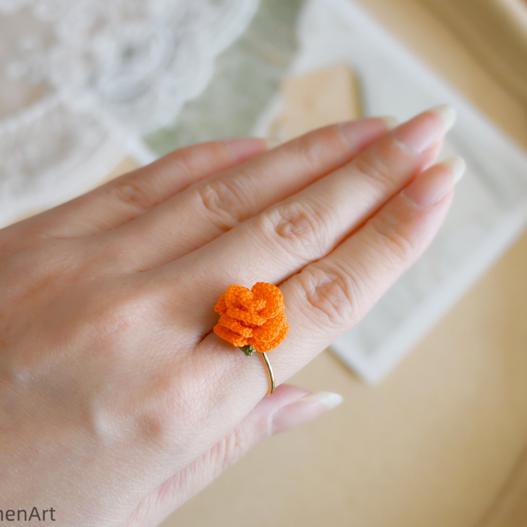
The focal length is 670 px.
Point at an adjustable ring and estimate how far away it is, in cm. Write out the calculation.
Pixel: (253, 321)
Edges: (238, 285), (275, 387)
Span in the image = sqrt((275 - 238)**2 + (387 - 285)**2) = 109 px
Actual span ~ 2.6 cm
Depth = focal length * actual span / span in the image = 670 * 2.6 / 109 = 16.0 cm
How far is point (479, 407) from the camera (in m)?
0.234
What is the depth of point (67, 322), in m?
0.168
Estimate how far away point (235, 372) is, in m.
0.167
